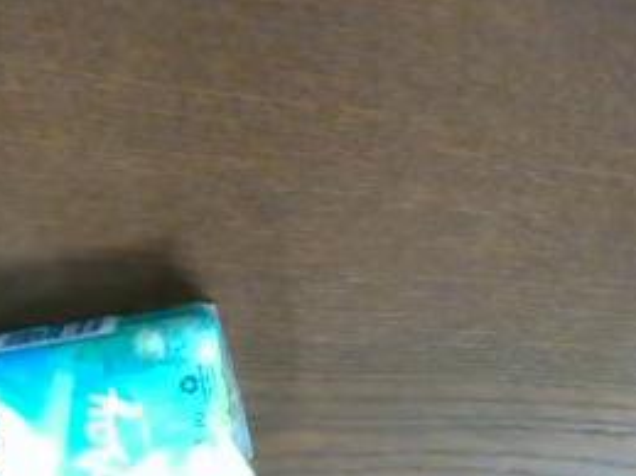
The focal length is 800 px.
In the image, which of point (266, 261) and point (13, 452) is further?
point (266, 261)

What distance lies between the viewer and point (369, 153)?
9.08 inches

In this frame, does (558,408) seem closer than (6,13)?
No

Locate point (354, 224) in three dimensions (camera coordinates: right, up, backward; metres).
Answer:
(0.011, 0.004, -0.233)

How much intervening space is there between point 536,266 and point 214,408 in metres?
0.10

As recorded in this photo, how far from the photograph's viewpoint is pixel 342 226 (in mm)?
233

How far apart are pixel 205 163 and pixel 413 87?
0.210 feet

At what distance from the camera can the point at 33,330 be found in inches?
8.70

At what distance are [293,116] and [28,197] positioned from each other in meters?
0.08

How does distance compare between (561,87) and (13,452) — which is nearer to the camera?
(13,452)

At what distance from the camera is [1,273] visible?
228mm

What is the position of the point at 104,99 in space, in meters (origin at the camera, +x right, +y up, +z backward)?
(-0.060, 0.039, -0.225)

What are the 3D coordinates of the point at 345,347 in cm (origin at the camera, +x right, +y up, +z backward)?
(0.8, -3.2, -23.7)

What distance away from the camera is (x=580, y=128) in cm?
23.4

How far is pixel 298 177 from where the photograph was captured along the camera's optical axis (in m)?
0.23

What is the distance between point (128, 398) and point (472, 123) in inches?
4.80

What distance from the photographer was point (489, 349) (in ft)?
0.79

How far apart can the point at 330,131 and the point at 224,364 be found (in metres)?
0.07

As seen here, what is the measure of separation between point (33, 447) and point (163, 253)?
2.41 inches

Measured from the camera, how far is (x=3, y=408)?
204mm

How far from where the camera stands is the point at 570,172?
0.23 meters
